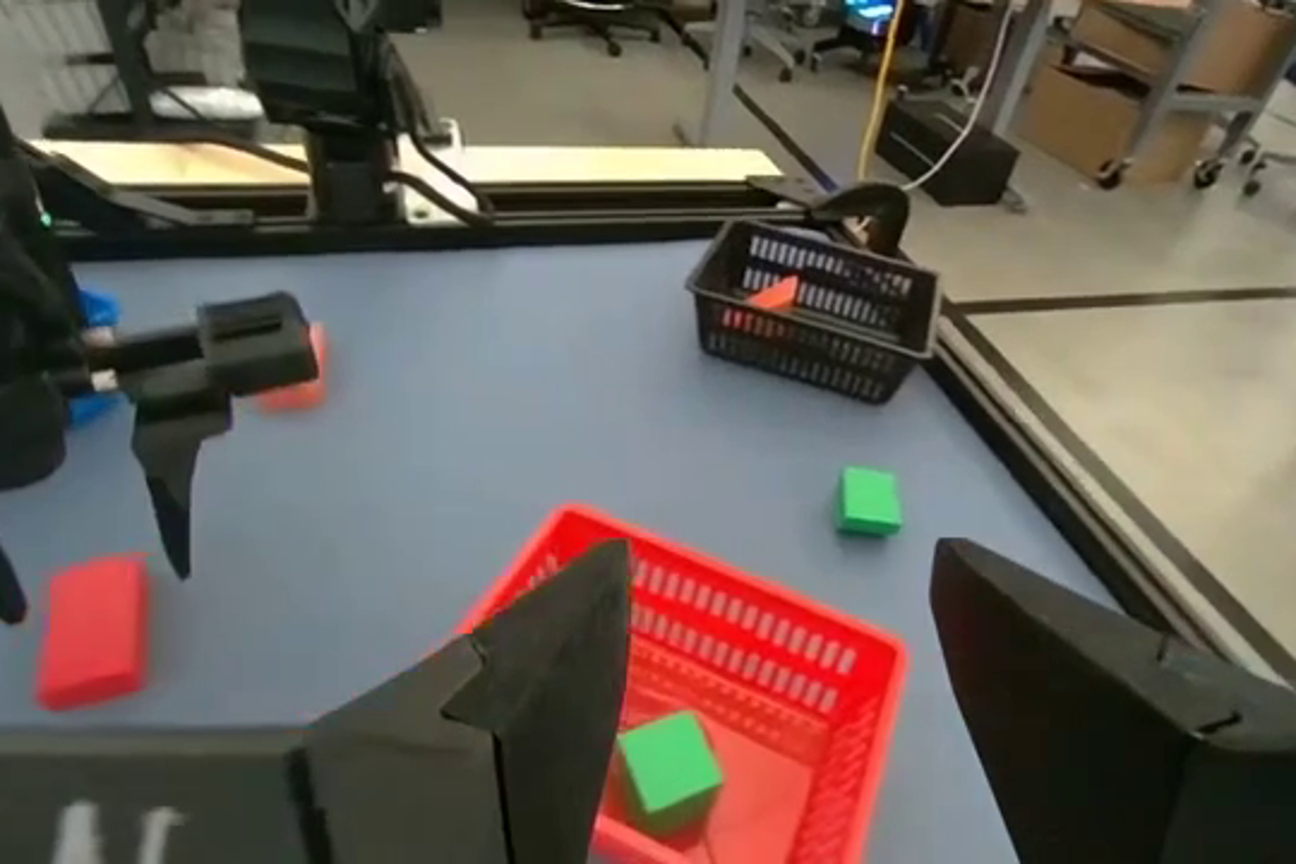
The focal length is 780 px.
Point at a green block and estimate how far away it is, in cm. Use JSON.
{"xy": [673, 776], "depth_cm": 26.8}
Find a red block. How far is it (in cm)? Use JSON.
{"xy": [97, 596], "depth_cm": 30.4}
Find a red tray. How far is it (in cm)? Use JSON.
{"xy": [747, 656], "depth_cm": 32.5}
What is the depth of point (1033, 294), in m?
2.39
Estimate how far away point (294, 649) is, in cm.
31.6
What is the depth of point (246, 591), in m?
0.33
